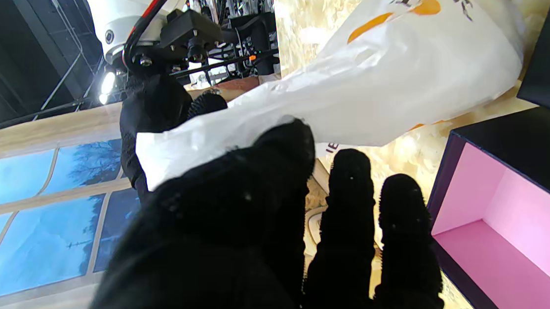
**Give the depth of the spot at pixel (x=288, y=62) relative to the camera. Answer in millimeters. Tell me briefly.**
In this image, the depth of the spot at pixel (x=288, y=62) is roughly 786mm.

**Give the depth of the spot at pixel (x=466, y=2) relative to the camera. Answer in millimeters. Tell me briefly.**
In this image, the depth of the spot at pixel (x=466, y=2) is roughly 182mm.

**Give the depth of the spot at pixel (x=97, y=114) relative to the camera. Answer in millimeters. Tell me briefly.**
In this image, the depth of the spot at pixel (x=97, y=114) is roughly 1060mm.

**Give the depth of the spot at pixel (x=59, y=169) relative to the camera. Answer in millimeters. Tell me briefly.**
In this image, the depth of the spot at pixel (x=59, y=169) is roughly 765mm.

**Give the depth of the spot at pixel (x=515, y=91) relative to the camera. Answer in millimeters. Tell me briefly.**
In this image, the depth of the spot at pixel (x=515, y=91) is roughly 221mm.

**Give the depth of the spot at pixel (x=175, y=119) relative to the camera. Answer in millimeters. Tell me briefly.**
In this image, the depth of the spot at pixel (x=175, y=119) is roughly 233mm.

